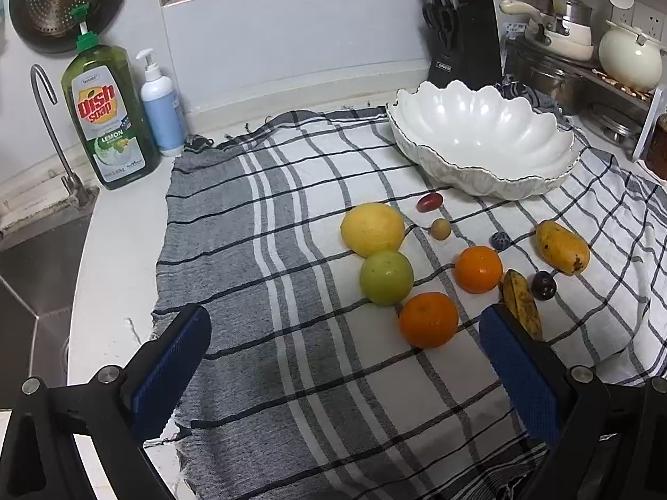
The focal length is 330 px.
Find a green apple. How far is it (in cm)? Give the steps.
Pixel: (386, 278)
Endpoints: (358, 278), (414, 278)
Span in the image = 414 - 358 = 56 px
Actual span ≈ 4.8 cm
Depth = focal length × actual span / span in the image = 330 × 4.8 / 56 = 28.3 cm
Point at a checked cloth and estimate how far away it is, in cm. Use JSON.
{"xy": [296, 357], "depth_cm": 24.9}
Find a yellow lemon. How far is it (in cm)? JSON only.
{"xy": [373, 228], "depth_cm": 29.6}
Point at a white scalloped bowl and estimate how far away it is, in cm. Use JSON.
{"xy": [482, 131], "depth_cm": 50.5}
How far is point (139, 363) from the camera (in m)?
0.067
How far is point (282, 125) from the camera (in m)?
0.534
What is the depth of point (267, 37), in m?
0.511
